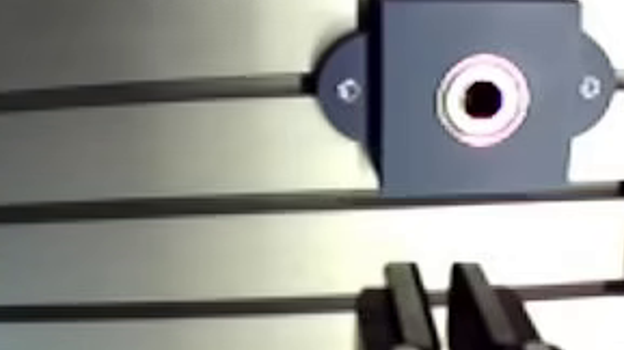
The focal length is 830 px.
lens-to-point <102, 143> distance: 0.326 meters
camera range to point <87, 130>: 0.323 meters
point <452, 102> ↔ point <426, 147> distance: 0.020 meters
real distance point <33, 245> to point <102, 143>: 0.058 meters
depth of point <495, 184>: 0.314 meters
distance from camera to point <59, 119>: 0.321 meters
